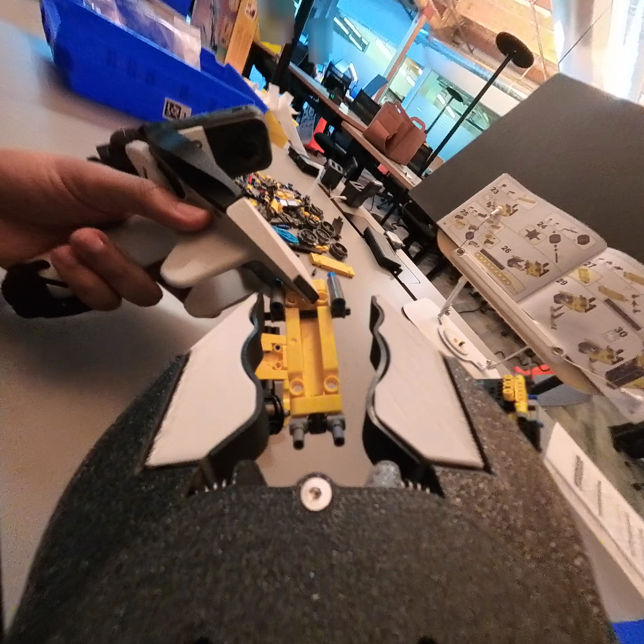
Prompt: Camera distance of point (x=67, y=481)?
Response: 14.5cm

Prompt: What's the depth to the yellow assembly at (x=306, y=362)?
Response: 13.2cm

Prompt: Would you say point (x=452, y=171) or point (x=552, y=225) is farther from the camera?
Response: point (x=452, y=171)

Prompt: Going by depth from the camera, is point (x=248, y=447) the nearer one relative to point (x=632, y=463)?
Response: yes

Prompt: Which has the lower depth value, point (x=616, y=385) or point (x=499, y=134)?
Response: point (x=616, y=385)

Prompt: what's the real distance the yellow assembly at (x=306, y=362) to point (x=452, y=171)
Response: 51.5cm

